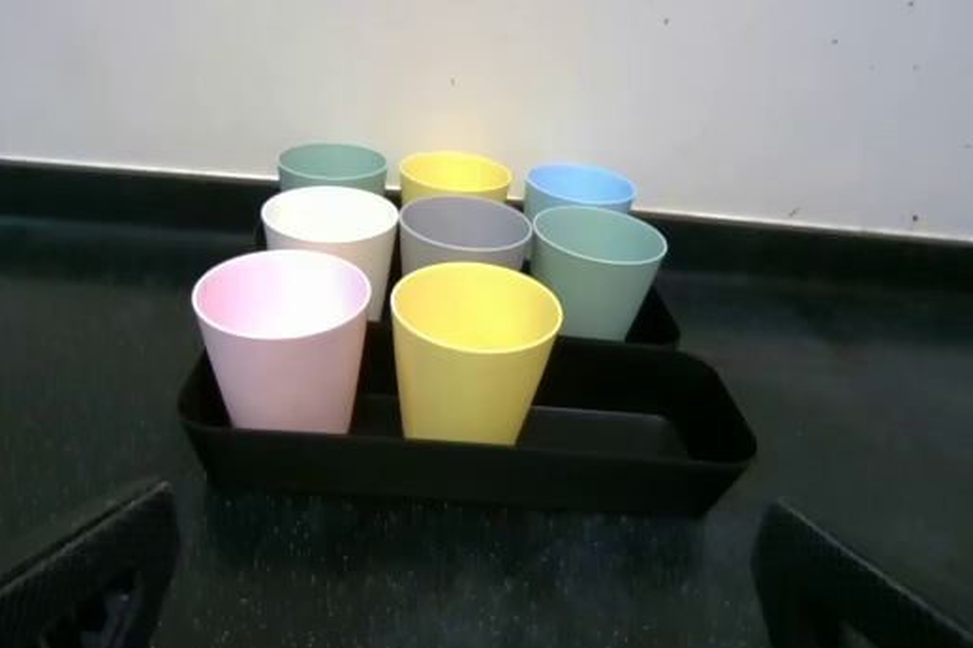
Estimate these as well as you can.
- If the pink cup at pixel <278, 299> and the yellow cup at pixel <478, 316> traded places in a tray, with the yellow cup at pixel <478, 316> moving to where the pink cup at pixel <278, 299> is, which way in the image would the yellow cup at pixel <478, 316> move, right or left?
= left
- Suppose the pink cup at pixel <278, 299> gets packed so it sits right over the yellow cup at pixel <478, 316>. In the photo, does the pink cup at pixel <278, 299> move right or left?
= right
